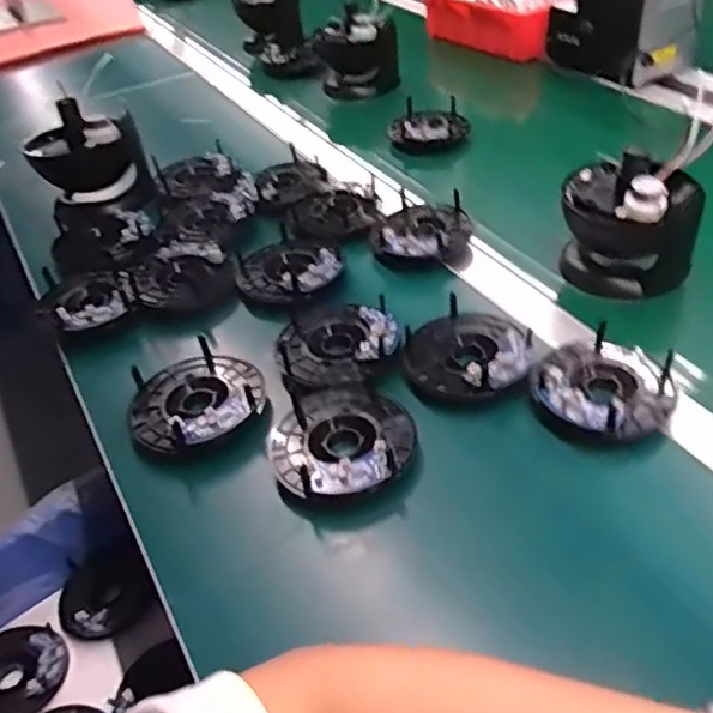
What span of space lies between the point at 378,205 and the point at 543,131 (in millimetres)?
572

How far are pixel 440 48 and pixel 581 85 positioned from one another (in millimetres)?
262

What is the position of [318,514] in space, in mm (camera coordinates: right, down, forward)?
(-26, 108, 466)

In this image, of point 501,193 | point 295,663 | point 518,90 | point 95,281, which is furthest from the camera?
point 501,193

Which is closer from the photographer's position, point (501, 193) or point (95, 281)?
point (95, 281)

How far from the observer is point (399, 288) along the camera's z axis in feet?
2.214

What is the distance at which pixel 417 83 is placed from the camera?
1282 mm

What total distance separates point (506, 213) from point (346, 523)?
975 mm

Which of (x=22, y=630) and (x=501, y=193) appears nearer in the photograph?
(x=22, y=630)

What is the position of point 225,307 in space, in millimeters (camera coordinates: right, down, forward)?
(-120, -45, 643)

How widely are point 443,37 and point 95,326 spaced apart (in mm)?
830

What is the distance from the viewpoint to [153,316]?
63.7 centimetres

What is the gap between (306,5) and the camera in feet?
3.724

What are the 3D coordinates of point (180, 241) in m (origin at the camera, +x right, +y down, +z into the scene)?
(-0.176, -0.115, 0.706)

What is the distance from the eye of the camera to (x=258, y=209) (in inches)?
29.26

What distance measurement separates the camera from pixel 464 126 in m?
0.863

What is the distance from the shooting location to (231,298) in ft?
2.105

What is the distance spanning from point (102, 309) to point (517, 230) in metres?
0.896

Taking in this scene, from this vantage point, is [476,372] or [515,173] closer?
[476,372]

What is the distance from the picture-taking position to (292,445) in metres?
0.489

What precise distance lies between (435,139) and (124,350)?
457 mm

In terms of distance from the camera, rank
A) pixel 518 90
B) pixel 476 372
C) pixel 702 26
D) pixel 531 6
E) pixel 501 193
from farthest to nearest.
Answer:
pixel 501 193
pixel 518 90
pixel 531 6
pixel 702 26
pixel 476 372

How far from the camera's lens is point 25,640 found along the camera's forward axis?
68.4cm
